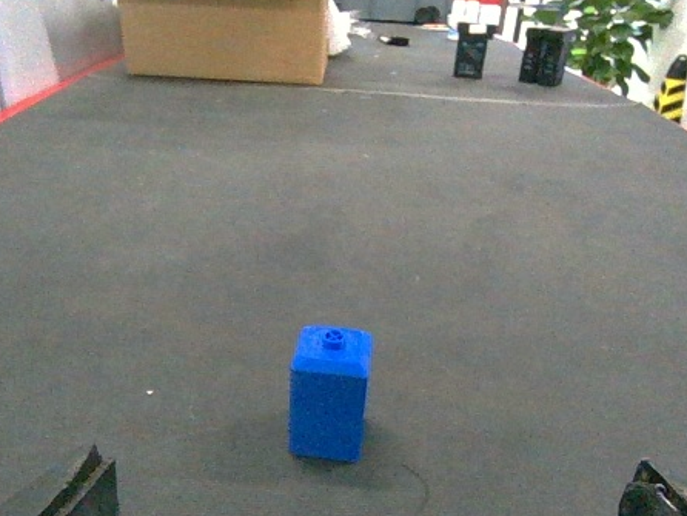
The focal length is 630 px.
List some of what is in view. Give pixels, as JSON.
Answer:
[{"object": "cardboard box", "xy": [225, 17]}]

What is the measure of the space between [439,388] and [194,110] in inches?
35.47

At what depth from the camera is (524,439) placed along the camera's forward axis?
0.404 metres

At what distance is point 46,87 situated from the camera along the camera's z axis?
4.305 ft

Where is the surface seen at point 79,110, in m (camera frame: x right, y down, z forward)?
(-0.482, -0.269, 1.142)

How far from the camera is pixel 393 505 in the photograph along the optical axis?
34.5 centimetres

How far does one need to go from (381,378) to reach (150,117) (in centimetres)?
83.7

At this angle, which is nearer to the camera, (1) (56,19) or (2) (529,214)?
(2) (529,214)

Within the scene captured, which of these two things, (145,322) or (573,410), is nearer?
(573,410)

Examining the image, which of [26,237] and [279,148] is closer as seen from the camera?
[26,237]

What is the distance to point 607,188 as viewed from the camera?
0.914m

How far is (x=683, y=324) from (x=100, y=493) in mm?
583

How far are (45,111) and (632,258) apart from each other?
992mm

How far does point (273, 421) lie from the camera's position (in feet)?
1.323

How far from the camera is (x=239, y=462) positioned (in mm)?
368

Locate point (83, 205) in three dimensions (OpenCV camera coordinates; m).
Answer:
(-0.308, -0.062, 0.733)

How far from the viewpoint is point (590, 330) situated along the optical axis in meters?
0.540

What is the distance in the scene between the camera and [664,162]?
3.442 feet
